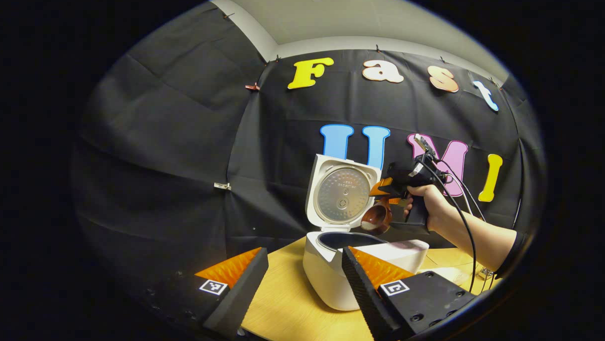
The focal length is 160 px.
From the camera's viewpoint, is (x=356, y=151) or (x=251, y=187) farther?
(x=251, y=187)

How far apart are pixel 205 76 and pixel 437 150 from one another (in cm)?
116.3

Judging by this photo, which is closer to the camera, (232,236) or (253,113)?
(232,236)

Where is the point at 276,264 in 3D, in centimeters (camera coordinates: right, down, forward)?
(-9.6, 38.6, 48.5)

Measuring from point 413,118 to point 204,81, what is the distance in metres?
1.021

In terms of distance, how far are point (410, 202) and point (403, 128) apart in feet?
1.767

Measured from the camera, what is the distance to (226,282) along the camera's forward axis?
0.229ft

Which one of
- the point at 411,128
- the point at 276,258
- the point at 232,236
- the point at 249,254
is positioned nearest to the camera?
the point at 249,254

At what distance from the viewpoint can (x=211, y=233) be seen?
2.111 ft

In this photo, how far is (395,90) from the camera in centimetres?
64.6

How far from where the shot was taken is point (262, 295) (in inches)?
10.62

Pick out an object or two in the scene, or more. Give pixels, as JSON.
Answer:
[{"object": "bowl", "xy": [375, 219]}, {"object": "rice cooker", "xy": [336, 284]}, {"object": "table", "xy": [291, 314]}]

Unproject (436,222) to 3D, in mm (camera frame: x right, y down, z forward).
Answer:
(232, 98, 190)

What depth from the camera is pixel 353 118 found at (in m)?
0.718

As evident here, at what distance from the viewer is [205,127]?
62.2 centimetres

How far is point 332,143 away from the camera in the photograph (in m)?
0.747

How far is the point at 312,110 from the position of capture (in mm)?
802

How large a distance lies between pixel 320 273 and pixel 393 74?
108.1cm
